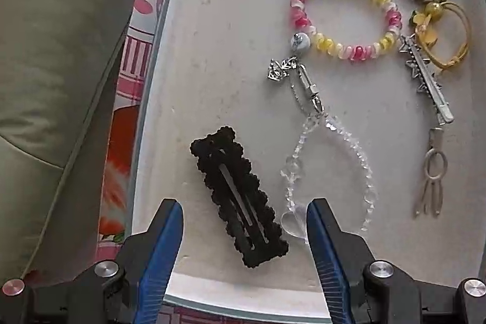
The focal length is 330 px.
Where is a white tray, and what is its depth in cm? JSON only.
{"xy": [220, 17], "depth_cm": 20.4}
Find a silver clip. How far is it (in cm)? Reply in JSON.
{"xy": [426, 80], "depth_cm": 18.3}
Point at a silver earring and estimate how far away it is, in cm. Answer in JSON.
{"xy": [432, 172], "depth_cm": 18.0}
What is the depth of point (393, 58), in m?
0.19
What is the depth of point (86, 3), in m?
0.35
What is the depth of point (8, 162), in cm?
30.9
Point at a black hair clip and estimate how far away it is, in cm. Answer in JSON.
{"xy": [239, 188], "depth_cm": 18.4}
